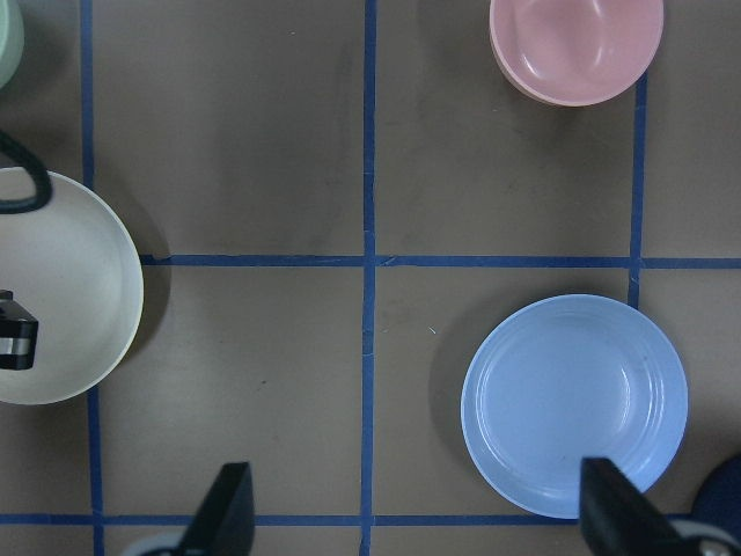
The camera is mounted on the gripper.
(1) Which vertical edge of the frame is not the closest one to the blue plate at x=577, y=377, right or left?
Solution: left
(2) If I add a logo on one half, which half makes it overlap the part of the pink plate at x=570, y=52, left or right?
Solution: right
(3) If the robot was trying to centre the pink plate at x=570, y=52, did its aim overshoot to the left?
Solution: yes
